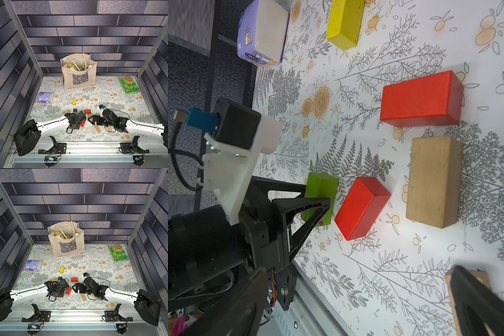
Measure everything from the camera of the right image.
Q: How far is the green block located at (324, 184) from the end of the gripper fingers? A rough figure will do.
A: about 15 centimeters
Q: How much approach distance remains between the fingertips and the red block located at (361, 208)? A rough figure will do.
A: about 8 centimeters
